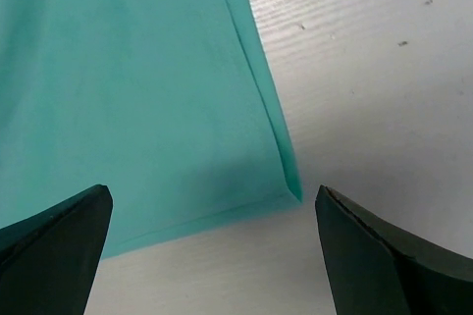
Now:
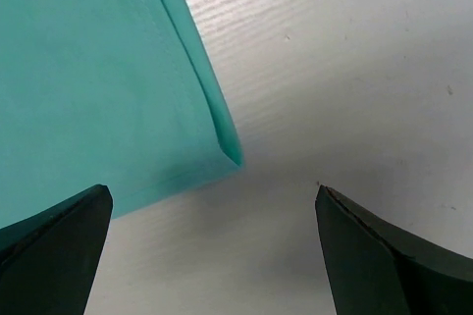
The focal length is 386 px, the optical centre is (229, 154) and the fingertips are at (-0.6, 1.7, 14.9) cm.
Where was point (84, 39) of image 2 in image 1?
[174, 82]
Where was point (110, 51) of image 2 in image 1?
[195, 93]
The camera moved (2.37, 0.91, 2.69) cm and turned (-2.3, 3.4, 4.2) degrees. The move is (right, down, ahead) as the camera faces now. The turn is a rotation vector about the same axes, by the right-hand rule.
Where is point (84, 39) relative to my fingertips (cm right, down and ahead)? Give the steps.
In image 1: (174, 82)
Lens distortion: small
With the camera's turn undone = (174, 82) rotated by (2.3, -3.4, -4.2) degrees = (144, 70)
Shift in x = 144 - 84 = 60 px
Pixels from centre = 144 - 229 = -85 px
Depth = (focal length * move right - pixels from centre * move ahead) / shift = (386 * 2.37 - (-85) * 2.69) / 60 = (914.82 - (-228.65)) / 60 = 1143.47 / 60 = 19.1 cm
Right of the camera = (x - centre x) * depth / focal length = (84 - 229) * 19.1 / 386 = -7.2 cm
Down from the camera = (y - centre y) * depth / focal length = (39 - 154) * 19.1 / 386 = -5.7 cm
From the fingertips = (right, down, depth) - fingertips = (-7.2, -5.7, 19.1) - (-0.6, 1.7, 14.9) = (-6.6, -7.4, 4.2) cm
Is that point where the fingertips would close? no
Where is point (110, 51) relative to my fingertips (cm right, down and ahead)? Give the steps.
In image 1: (195, 93)
Lens distortion: small
With the camera's turn undone = (195, 93) rotated by (2.3, -3.4, -4.2) degrees = (166, 80)
Shift in x = 166 - 110 = 56 px
Pixels from centre = 166 - 229 = -63 px
Depth = (focal length * move right - pixels from centre * move ahead) / shift = (386 * 2.37 - (-63) * 2.69) / 56 = (914.82 - (-169.47)) / 56 = 1084.29 / 56 = 19.4 cm
Right of the camera = (x - centre x) * depth / focal length = (110 - 229) * 19.4 / 386 = -6.0 cm
Down from the camera = (y - centre y) * depth / focal length = (51 - 154) * 19.4 / 386 = -5.2 cm
From the fingertips = (right, down, depth) - fingertips = (-6.0, -5.2, 19.4) - (-0.6, 1.7, 14.9) = (-5.4, -6.9, 4.5) cm
Is that point where the fingertips would close? no
